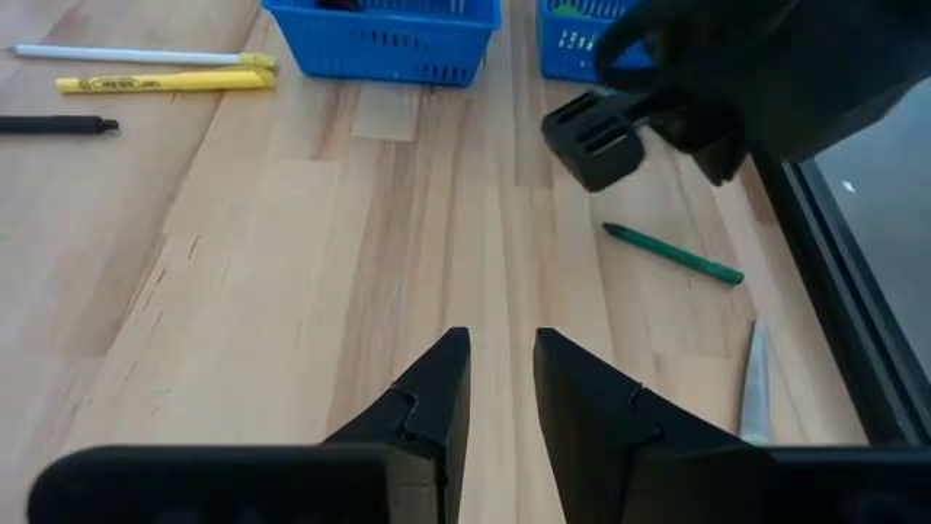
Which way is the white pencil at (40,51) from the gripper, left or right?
left

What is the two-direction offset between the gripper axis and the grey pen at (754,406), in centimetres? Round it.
14 centimetres right / 10 centimetres down

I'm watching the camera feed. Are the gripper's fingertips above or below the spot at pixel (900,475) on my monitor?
above

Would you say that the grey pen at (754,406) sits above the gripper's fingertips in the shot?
no

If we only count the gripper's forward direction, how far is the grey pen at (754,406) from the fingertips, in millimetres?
approximately 106 millimetres

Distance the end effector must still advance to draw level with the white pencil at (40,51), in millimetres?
approximately 260 millimetres

